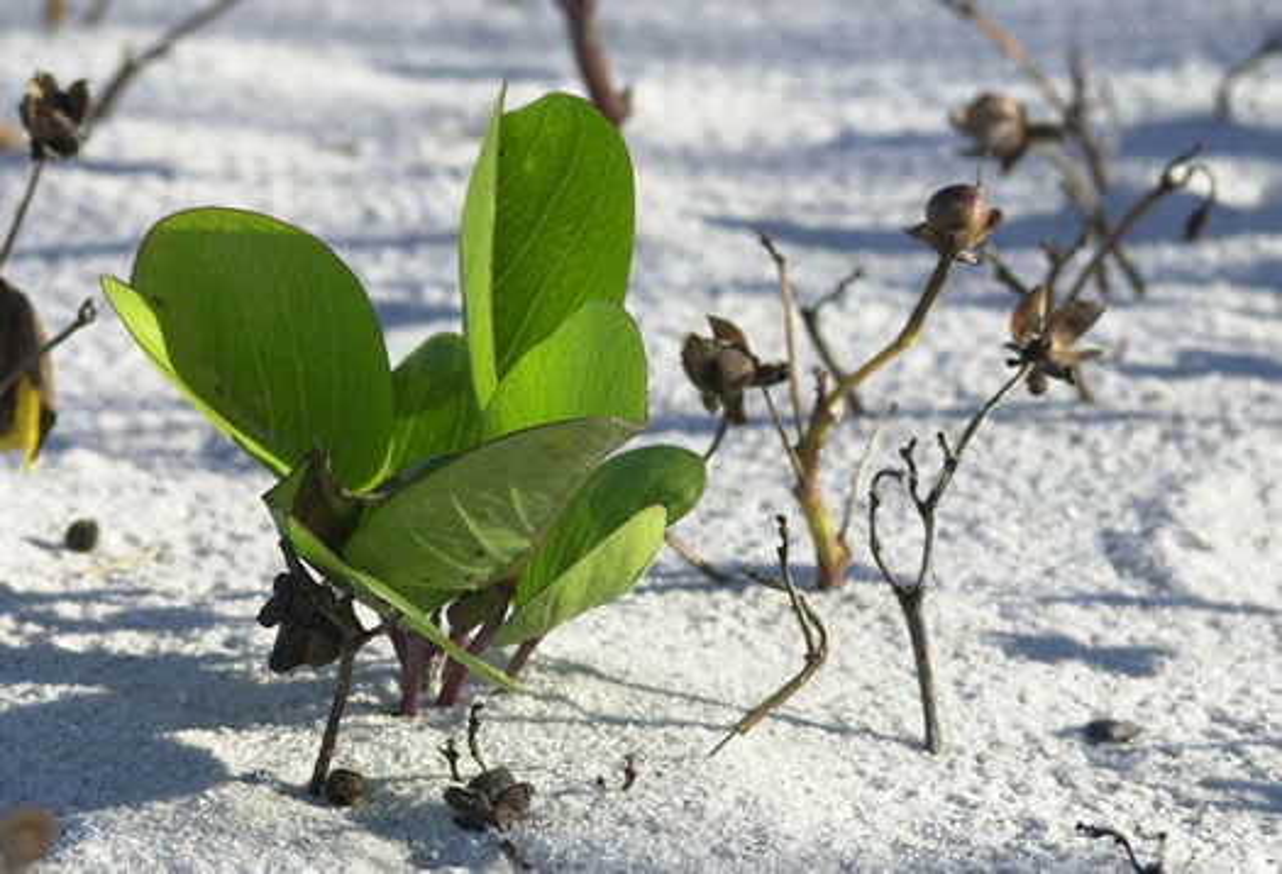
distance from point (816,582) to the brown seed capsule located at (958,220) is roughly 14.0cm
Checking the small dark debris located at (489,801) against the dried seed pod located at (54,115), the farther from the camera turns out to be the dried seed pod.
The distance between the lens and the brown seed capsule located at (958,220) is 51.2cm.
